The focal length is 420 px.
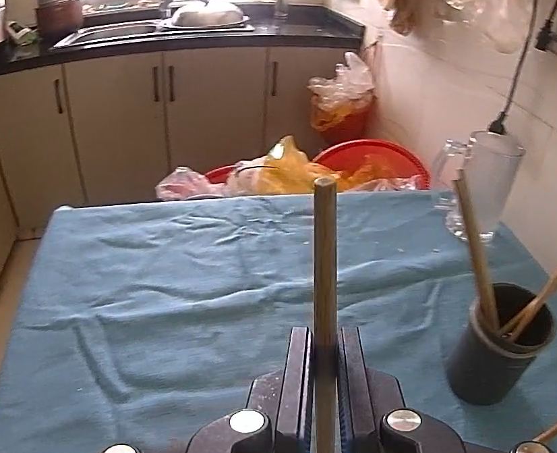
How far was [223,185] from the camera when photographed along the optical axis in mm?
962

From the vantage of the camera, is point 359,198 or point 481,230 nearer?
point 481,230

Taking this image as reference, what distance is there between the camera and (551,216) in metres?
0.623

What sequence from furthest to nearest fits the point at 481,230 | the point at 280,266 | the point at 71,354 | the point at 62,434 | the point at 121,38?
the point at 121,38
the point at 481,230
the point at 280,266
the point at 71,354
the point at 62,434

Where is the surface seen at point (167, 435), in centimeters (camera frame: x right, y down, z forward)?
(-10.1, 18.0, 32.0)

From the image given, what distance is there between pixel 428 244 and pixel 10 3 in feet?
6.648

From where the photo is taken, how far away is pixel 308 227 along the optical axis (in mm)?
574

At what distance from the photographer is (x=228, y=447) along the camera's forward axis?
6.9 centimetres

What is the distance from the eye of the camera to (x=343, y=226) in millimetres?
579

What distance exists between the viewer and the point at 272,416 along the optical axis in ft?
0.265

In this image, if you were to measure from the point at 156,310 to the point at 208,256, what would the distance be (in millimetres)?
107

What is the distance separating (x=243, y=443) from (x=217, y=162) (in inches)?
61.51

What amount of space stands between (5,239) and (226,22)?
48.47 inches

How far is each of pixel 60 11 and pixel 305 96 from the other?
1.108 m

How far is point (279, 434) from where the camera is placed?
0.246ft

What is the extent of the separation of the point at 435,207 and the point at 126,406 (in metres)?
0.533

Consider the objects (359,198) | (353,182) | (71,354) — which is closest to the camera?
(71,354)

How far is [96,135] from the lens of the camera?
1422mm

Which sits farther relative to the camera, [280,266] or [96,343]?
[280,266]

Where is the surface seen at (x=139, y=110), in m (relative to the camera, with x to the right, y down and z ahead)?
(-0.510, -0.415, 1.402)

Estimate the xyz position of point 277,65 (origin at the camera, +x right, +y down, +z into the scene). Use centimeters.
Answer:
(-1.3, -57.2, 140.0)

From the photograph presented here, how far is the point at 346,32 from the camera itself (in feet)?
4.689

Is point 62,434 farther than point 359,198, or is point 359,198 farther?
point 359,198
